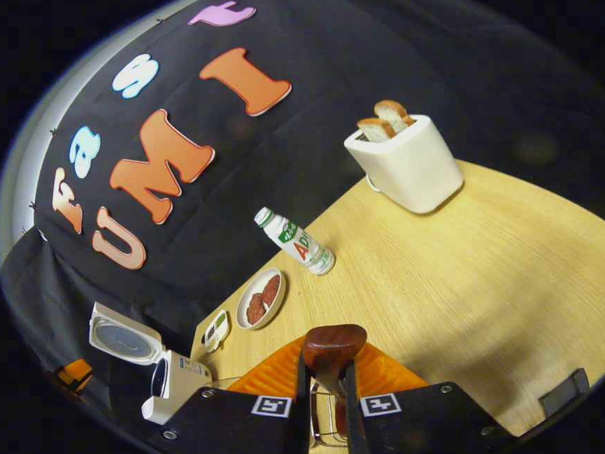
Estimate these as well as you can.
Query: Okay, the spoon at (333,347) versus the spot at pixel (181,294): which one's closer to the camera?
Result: spoon at (333,347)
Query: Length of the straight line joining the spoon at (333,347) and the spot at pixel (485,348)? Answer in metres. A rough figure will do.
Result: 0.21
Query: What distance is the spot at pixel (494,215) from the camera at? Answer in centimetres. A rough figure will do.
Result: 25
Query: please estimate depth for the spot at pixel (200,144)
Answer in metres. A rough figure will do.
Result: 0.63
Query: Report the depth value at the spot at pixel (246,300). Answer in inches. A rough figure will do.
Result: 26
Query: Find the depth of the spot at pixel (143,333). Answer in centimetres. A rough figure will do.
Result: 45
